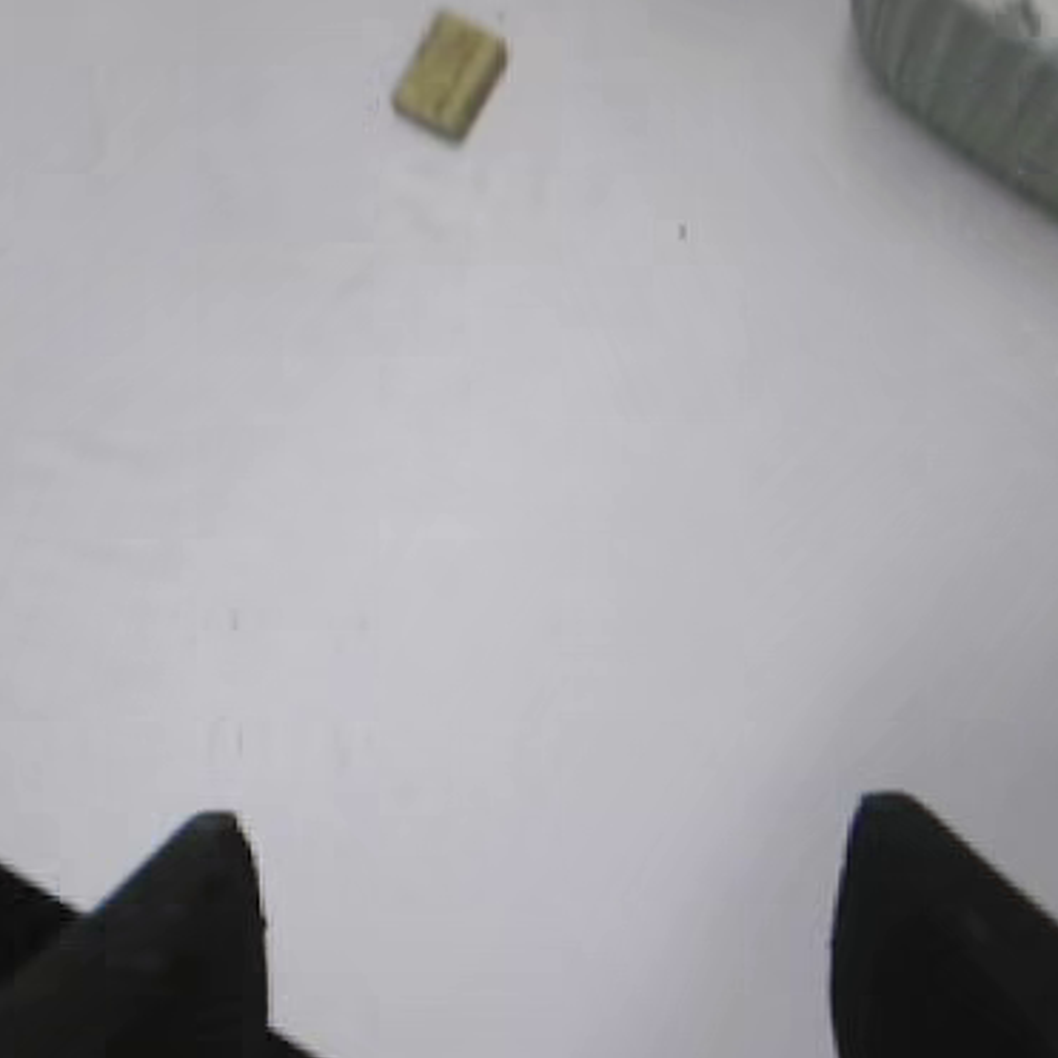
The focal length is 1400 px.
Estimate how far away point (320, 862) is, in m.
0.405
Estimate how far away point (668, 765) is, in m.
0.402
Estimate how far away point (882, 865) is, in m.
0.106
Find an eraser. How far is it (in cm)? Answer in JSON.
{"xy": [452, 72], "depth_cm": 39.8}
